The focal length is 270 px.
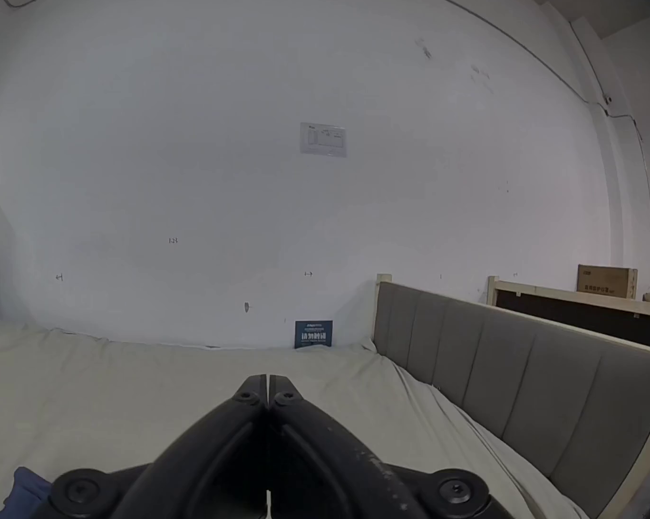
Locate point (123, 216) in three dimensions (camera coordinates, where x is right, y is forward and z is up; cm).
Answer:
(-89.8, 97.6, 20.3)

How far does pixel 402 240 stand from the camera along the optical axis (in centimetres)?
133.7

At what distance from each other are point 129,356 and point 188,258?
490 millimetres

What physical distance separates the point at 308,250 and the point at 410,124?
905 mm

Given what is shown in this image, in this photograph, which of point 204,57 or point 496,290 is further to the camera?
point 496,290

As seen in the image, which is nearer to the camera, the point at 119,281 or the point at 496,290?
the point at 119,281

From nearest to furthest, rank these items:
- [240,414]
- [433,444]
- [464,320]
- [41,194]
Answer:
[240,414]
[433,444]
[464,320]
[41,194]

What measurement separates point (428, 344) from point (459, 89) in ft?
5.346

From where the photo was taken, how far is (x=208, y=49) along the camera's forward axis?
3.384 feet

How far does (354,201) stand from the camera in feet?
4.145

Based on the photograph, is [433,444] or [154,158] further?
[154,158]

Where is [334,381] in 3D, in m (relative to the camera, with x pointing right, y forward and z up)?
(0.040, 0.823, -0.392)

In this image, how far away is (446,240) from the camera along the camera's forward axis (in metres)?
1.413

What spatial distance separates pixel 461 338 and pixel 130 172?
143.0 centimetres

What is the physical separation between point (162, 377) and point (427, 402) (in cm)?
79.7

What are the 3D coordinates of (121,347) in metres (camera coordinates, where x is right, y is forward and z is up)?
(-0.804, 0.837, -0.367)

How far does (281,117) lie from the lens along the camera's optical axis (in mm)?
1157

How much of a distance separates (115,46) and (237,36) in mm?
730

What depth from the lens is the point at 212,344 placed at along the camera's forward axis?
1104mm

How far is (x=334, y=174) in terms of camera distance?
1.233 meters

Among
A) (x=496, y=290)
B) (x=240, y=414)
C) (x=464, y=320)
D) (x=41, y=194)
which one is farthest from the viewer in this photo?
(x=496, y=290)

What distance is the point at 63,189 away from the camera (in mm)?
865

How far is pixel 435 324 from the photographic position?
777mm
